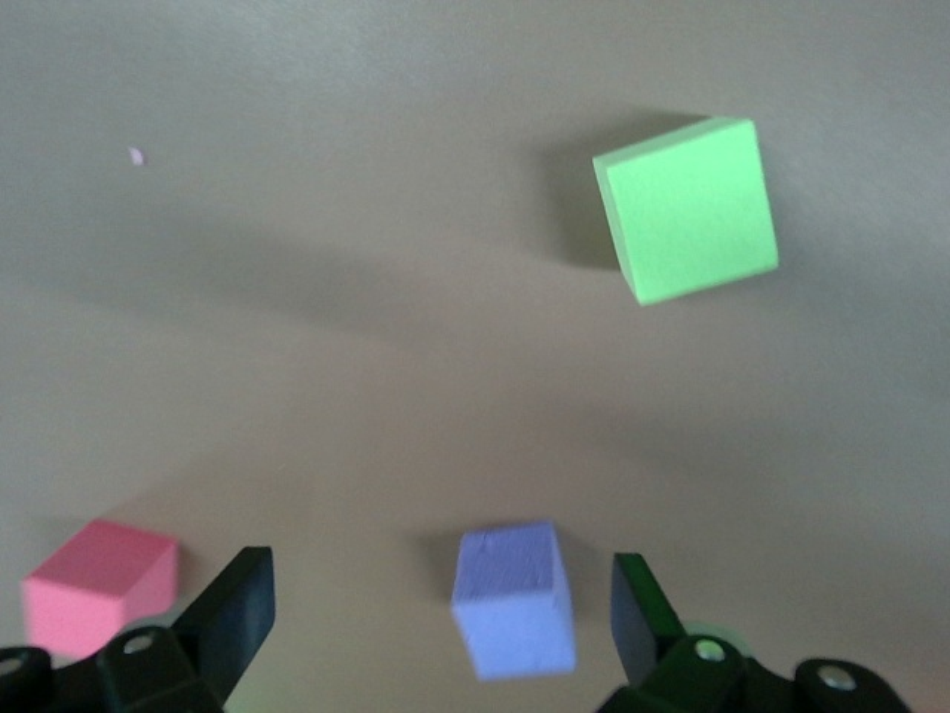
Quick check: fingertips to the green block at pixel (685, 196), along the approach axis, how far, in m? 0.076m.
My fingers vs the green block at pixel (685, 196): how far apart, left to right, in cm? Approximately 9.2cm to the right.
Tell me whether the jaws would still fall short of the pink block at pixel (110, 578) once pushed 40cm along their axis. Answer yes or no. no
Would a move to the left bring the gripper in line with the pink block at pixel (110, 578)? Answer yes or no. yes
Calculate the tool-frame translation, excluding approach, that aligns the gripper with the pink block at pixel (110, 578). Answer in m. The gripper should go 0.220m to the left and 0.089m down.
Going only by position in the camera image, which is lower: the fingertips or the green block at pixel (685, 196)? The fingertips are lower in the camera image.
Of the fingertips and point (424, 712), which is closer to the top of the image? The fingertips are closer to the top edge than point (424, 712).
